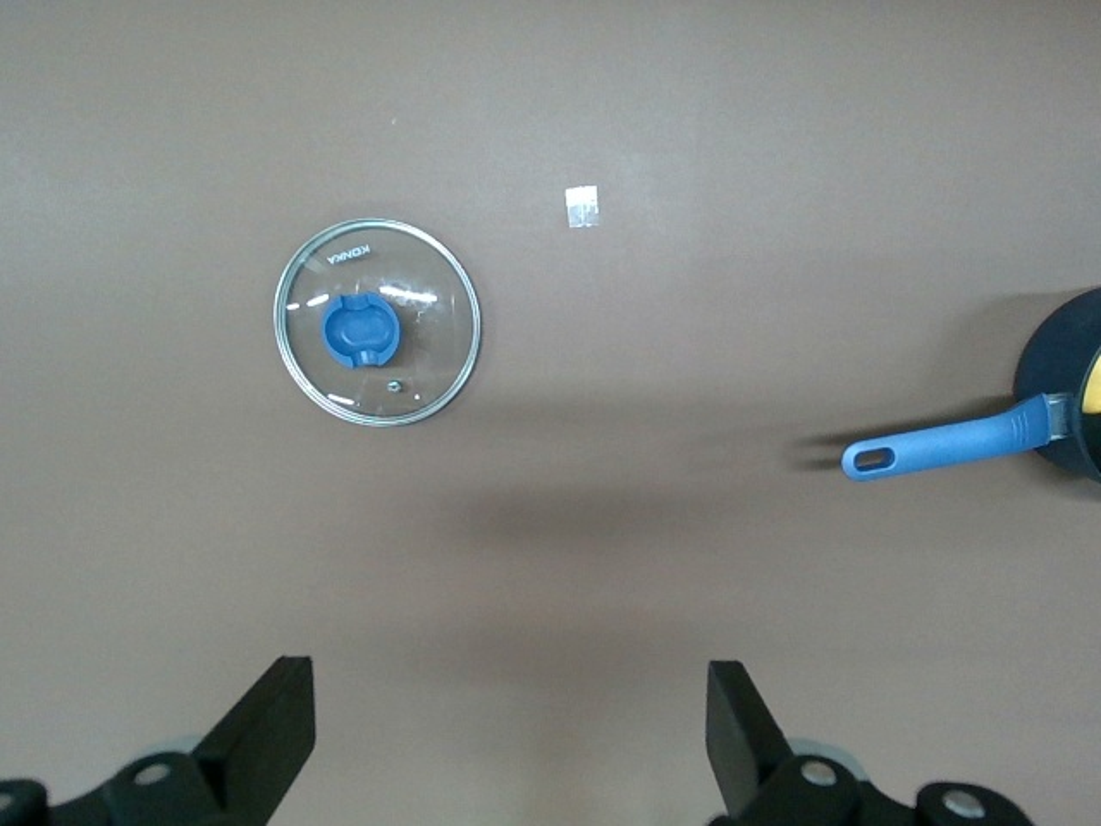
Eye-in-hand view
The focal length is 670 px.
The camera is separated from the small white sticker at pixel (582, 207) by 21 inches.
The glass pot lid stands 2 inches high.
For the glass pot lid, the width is 7 inches.
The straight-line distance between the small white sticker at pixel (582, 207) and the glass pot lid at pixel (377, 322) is 7 inches.
